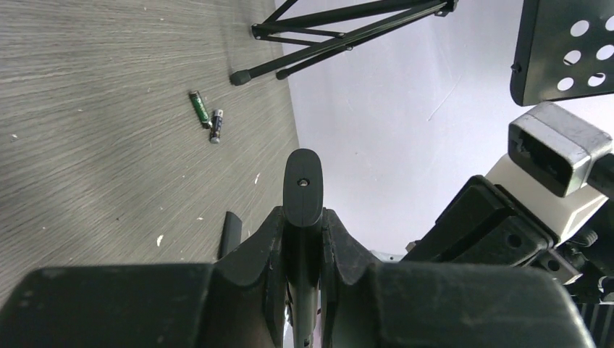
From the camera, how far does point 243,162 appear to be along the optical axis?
0.446 meters

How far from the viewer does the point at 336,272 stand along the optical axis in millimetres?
71

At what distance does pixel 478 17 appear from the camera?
2.070 ft

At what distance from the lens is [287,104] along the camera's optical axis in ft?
2.232

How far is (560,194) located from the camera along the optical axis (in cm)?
16.9

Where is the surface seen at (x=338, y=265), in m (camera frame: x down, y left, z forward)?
(0.022, -0.008, 0.077)

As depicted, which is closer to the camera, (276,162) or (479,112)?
(276,162)

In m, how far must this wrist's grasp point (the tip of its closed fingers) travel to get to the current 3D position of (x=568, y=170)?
0.137

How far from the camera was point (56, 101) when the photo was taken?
19.1cm

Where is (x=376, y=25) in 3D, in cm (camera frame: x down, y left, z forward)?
(-20.5, -9.6, 43.0)

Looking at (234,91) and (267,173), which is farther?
(267,173)

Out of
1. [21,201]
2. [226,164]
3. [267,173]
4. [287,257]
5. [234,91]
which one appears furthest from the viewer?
[267,173]

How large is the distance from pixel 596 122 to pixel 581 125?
70.6cm

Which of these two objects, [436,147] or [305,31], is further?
[436,147]

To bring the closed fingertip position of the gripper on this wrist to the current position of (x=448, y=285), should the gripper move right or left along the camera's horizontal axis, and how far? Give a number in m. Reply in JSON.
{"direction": "right", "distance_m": 0.018}

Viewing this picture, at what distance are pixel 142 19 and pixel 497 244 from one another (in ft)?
1.054

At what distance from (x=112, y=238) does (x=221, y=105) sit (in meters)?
0.220

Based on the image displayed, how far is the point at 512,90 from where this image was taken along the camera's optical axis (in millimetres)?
549

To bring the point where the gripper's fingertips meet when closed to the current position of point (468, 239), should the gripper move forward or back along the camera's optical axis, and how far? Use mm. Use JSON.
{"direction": "forward", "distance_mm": 46}

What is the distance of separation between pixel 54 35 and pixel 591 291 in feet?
1.283

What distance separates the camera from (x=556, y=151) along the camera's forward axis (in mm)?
158

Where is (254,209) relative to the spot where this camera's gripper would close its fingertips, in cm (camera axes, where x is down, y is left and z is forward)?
(3.3, 7.6, 32.2)

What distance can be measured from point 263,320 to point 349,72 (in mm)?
704

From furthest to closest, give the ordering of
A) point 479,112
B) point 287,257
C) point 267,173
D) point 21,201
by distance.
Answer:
1. point 479,112
2. point 267,173
3. point 21,201
4. point 287,257

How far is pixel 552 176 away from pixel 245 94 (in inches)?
15.62

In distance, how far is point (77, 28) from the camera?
20.8 centimetres

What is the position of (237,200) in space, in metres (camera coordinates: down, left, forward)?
(0.035, 0.093, 0.420)
